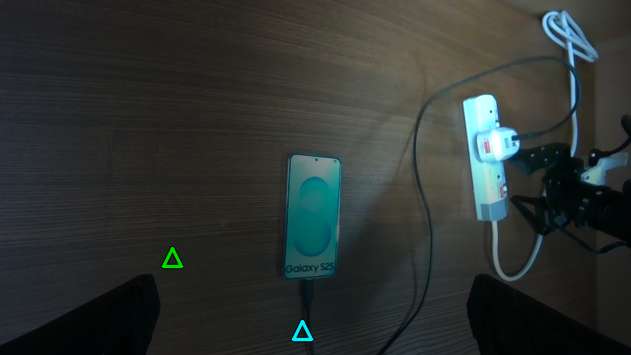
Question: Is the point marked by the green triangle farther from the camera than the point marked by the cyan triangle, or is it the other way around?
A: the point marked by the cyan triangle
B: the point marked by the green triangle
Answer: A: the point marked by the cyan triangle

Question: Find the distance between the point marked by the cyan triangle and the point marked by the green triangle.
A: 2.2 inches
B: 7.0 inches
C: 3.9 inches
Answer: B: 7.0 inches

